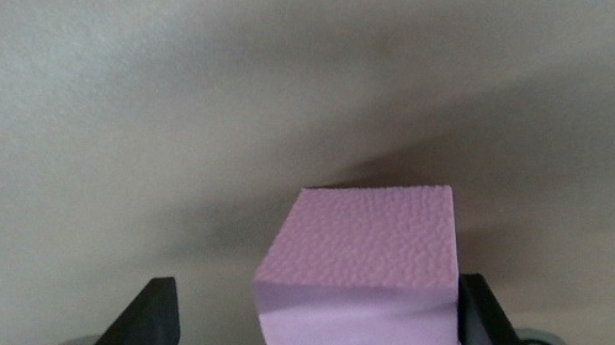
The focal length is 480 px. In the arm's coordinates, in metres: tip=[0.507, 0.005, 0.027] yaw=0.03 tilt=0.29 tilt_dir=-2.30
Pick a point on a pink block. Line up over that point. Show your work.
Pink block: pixel (356, 276)
Where the gripper would land: (319, 282)
Gap right in the image ≈ 0.017 m
Gap up in the image ≈ 0.022 m
Image right, in the arm's axes = (cos(yaw), sin(yaw)) = (cos(0.03), sin(0.03)) = (1.000, 0.030)
Image up, in the arm's axes = (-sin(yaw), cos(yaw)) = (-0.030, 1.000)
Move = gap right × image right + gap up × image up = 0.017 × (1.000, 0.030) + 0.022 × (-0.030, 1.000) = (0.016, 0.023) m
Target = tip + move = (0.507, 0.005) + (0.016, 0.023) = (0.523, 0.028) m
Distance to move = √(0.016² + 0.023²) = 0.028 m
Lined up before the move (within 0.02 m)? 0.028 ≥ 0.02, so no
